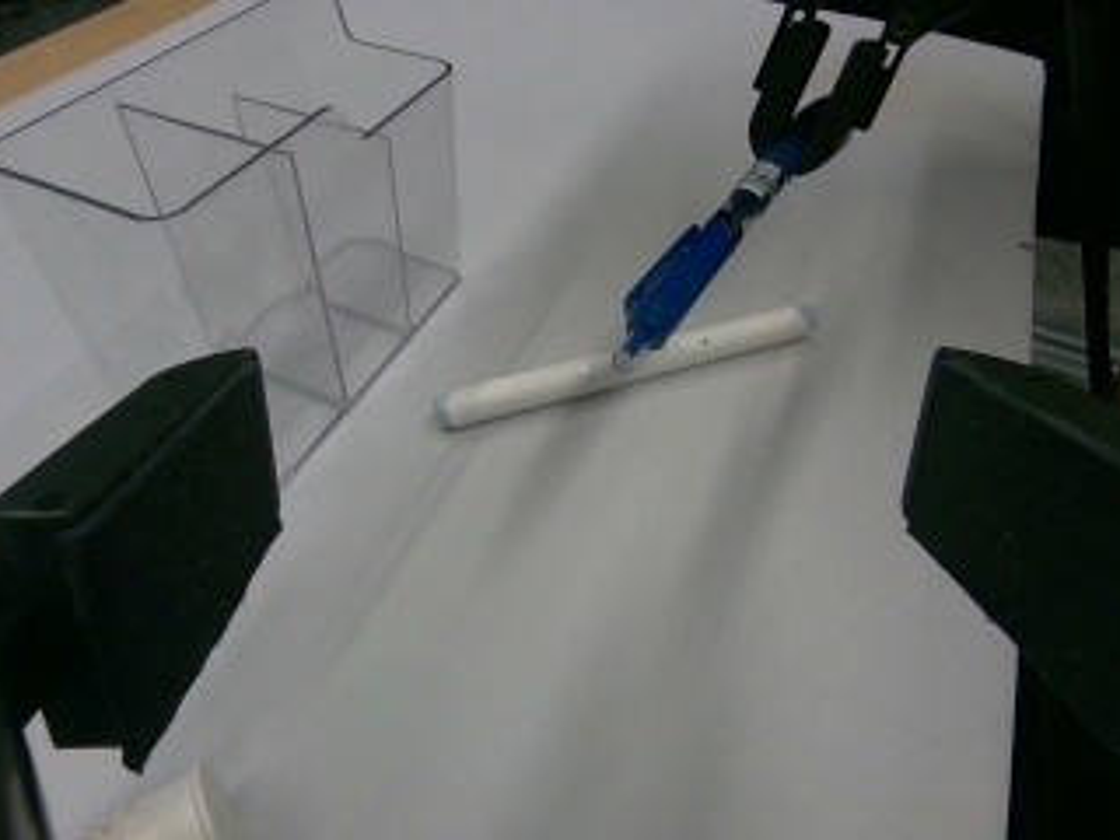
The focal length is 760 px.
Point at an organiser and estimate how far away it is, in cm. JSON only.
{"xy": [229, 194], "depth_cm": 17.7}
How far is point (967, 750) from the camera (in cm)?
19.0
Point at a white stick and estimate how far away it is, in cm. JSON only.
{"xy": [523, 393], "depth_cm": 25.7}
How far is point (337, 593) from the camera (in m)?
0.217
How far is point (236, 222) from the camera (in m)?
0.182
